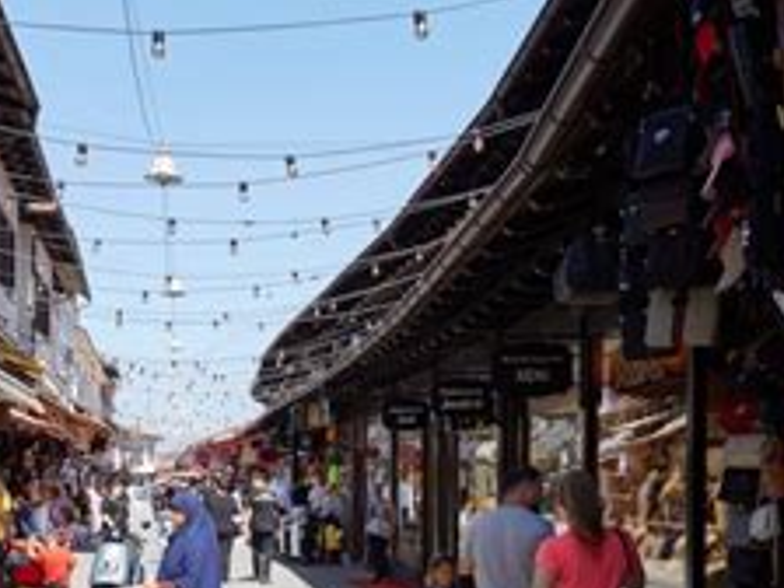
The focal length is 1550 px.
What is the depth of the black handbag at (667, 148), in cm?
639.1
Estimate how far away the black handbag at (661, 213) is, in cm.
657.8
